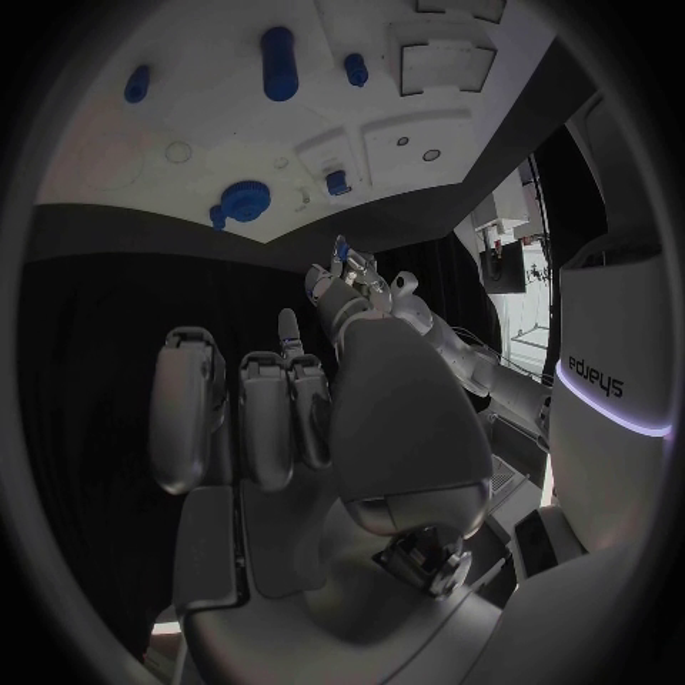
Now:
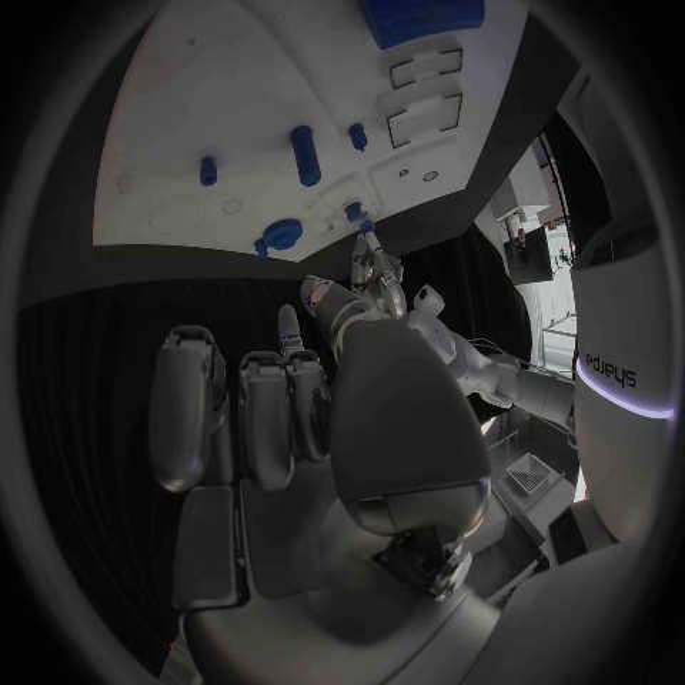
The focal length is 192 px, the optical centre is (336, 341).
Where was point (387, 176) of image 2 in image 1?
[382, 142]
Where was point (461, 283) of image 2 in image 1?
[436, 286]
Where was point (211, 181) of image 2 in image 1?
[139, 96]
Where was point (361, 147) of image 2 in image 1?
[359, 82]
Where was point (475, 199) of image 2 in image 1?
[468, 197]
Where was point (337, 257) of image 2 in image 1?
[310, 243]
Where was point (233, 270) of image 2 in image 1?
[187, 245]
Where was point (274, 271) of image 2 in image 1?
[238, 252]
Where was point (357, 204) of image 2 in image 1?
[341, 174]
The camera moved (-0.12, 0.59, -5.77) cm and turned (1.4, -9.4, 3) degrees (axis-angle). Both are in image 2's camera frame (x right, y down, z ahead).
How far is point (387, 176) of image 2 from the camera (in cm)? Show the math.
In image 1: (382, 142)
Lens distortion: too large to triangulate
Depth by eye: about 20.5 cm
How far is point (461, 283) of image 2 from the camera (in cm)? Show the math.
In image 1: (436, 286)
Lens distortion: too large to triangulate
Depth by eye: about 129.8 cm
